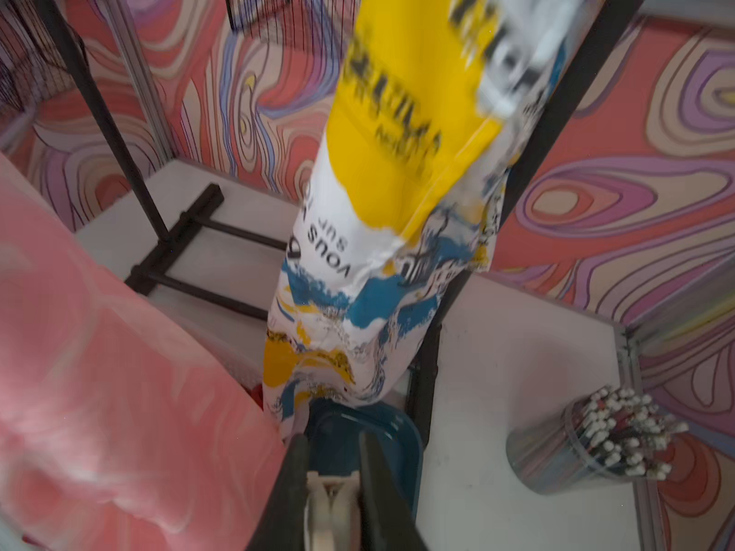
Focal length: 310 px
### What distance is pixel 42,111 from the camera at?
approx. 53.7 centimetres

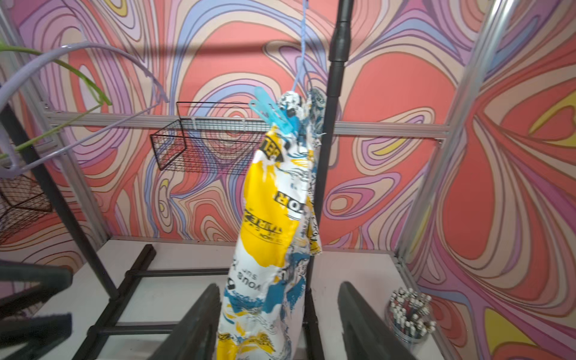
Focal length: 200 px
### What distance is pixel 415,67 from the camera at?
approx. 52.6 centimetres

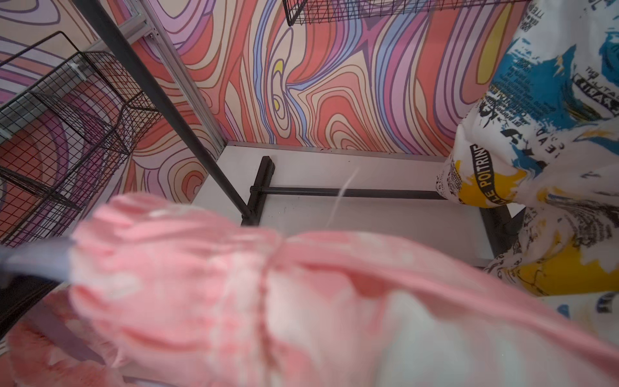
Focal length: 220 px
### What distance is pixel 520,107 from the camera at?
approx. 22.0 centimetres

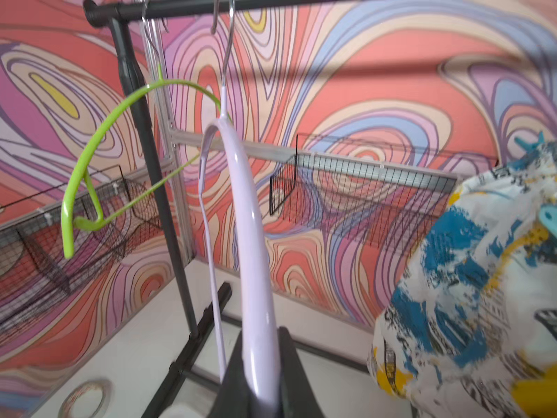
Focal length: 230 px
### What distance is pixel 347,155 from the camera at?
approx. 56.4 centimetres

